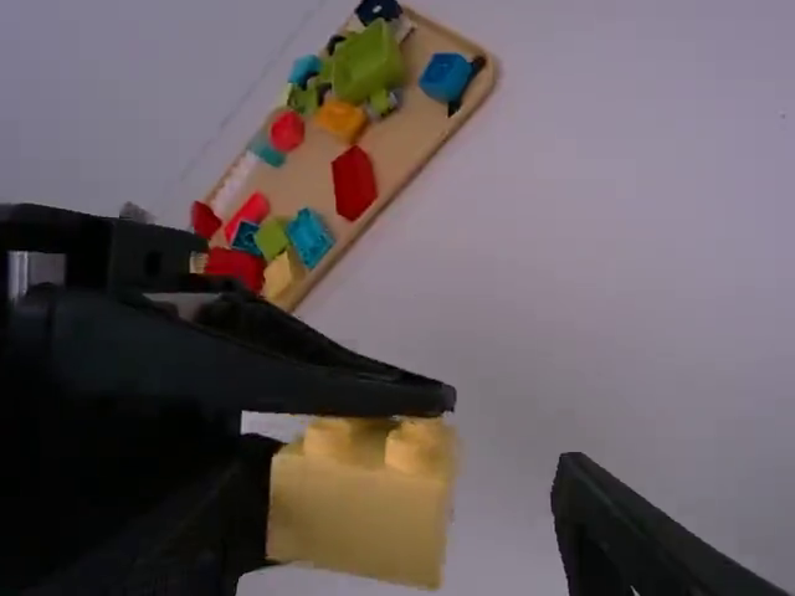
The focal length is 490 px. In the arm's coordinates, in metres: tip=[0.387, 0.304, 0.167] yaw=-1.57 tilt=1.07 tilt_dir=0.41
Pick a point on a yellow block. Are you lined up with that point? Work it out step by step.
Yellow block: at (358, 514)
Where the gripper would land if it went straight down: (402, 482)
Gap right in the picture ≈ -0.004 m
Gap up in the picture ≈ -0.006 m
Picture right, in the arm's axes = (cos(yaw), sin(yaw)) = (cos(-1.57), sin(-1.57)) = (0.001, -1.000)
Picture up, in the arm's axes = (-sin(yaw), cos(yaw)) = (1.000, 0.001)
Move = gap right · picture right + gap up · picture up = -0.004 · (0.001, -1.000) + (-0.006) · (1.000, 0.001) = (-0.006, 0.004) m
Target = tip + move = (0.387, 0.304) + (-0.006, 0.004) = (0.381, 0.308) m
Length of the move = √((-0.006)² + 0.004²) = 0.007 m
Lined up (within 0.02 m)? 0.007 < 0.02, so yes
